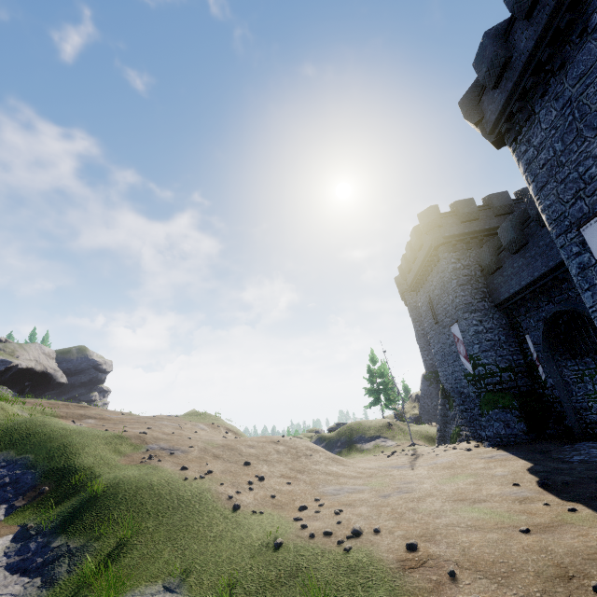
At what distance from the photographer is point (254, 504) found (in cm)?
1084

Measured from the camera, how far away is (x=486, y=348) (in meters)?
20.5

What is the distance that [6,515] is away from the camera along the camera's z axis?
1088 centimetres

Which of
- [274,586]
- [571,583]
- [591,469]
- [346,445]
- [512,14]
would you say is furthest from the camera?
[346,445]

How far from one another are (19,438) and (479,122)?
2857 cm

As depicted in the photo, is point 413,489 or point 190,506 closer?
point 190,506

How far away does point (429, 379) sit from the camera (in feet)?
153

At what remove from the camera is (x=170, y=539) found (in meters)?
8.91

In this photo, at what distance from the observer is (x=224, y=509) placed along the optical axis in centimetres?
1034

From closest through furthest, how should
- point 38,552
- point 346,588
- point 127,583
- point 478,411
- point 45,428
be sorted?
point 346,588 → point 127,583 → point 38,552 → point 45,428 → point 478,411

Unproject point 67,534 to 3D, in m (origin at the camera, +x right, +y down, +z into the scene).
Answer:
(-7.23, 7.41, 9.35)

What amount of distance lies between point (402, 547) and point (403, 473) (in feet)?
26.4

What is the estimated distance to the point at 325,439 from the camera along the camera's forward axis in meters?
33.6

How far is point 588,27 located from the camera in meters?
9.20

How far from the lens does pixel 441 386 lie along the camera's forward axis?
28.6m

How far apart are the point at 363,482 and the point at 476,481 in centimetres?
449

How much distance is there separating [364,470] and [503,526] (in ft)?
29.6

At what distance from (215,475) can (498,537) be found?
10.6 m

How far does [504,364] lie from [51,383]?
260 feet

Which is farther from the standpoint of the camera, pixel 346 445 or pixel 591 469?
pixel 346 445

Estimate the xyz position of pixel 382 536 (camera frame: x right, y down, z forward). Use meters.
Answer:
(2.19, 6.19, 7.75)

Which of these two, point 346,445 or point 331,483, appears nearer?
point 331,483

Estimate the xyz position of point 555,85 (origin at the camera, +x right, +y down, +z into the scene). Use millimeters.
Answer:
(9221, -7648, 10711)
